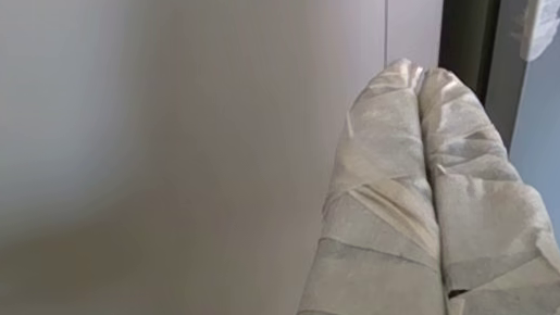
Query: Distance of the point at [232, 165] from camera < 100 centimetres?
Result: yes
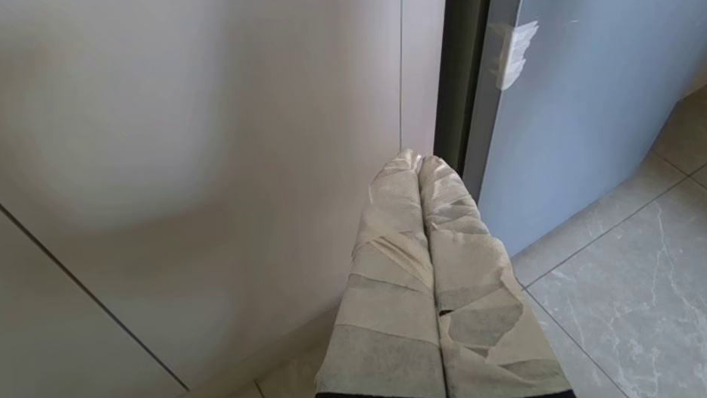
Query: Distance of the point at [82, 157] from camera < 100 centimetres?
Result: yes
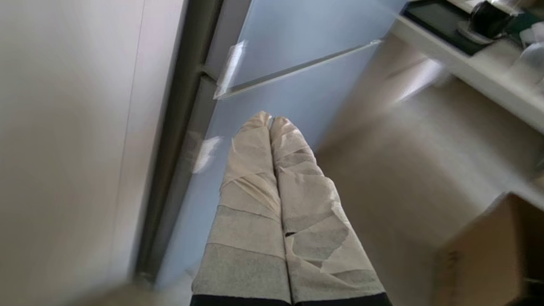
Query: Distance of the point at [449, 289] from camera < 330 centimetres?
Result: yes
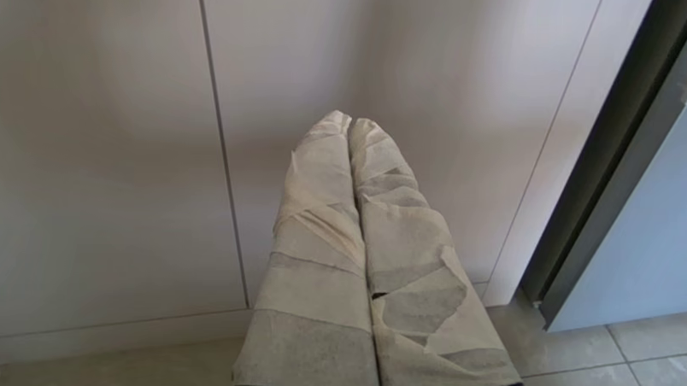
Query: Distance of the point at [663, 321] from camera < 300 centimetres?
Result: yes
